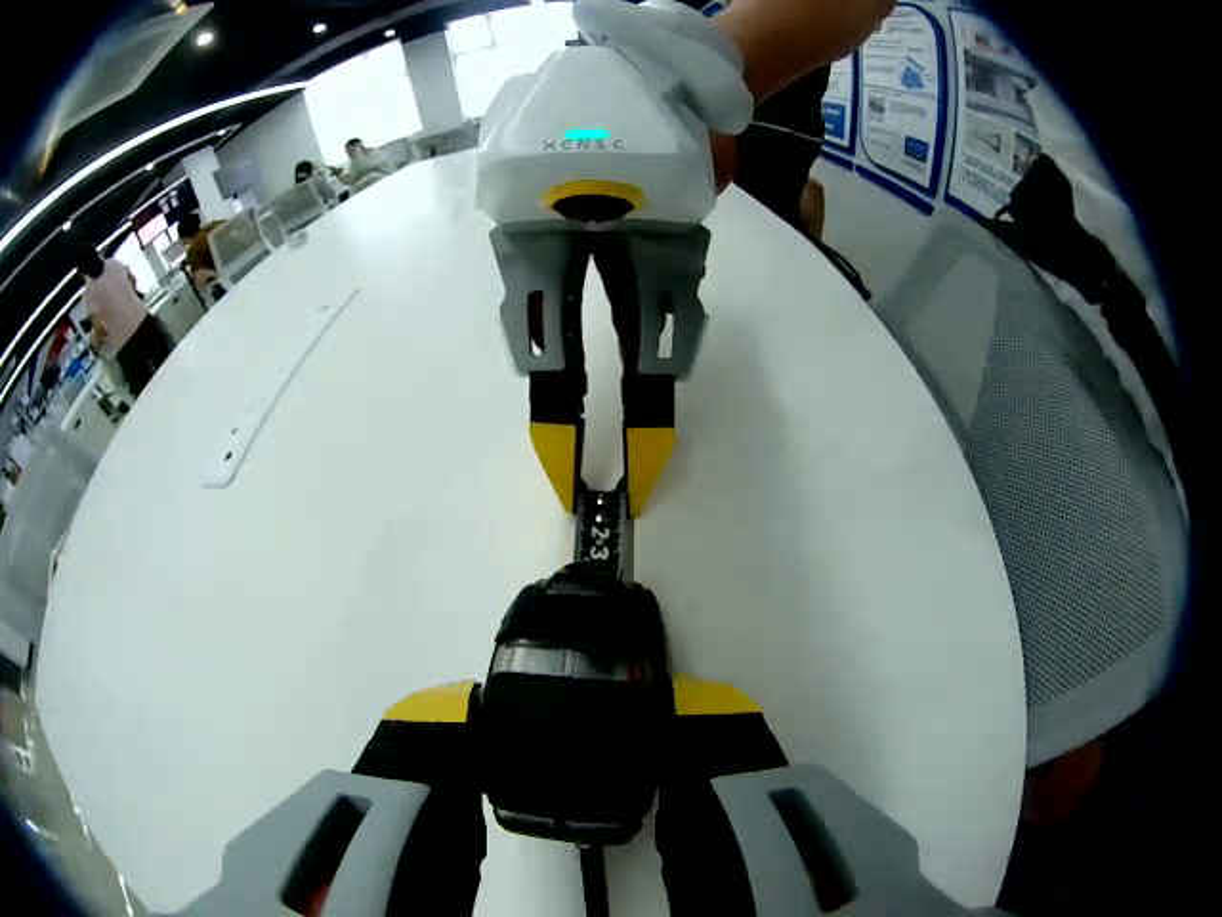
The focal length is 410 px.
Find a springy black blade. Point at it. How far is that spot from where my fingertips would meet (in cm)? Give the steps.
Where the fingertips would meet: pixel (596, 674), depth ≈ 11.6 cm
Springy black blade: pixel (604, 524), depth ≈ 19.1 cm
Ahead = object depth - fingertip depth = 19.1 - 11.6 = 7.5 cm
Right of the fingertips ≈ 0.5 cm
Down from the fingertips ≈ -4.0 cm
Distance = sqrt(ahead^2 + right^2 + down^2) = sqrt(7.5^2 + 0.5^2 + (-4.0)^2) = 8.5 cm
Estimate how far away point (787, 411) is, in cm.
23.2
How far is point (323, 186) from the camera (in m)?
2.20
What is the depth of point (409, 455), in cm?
23.4
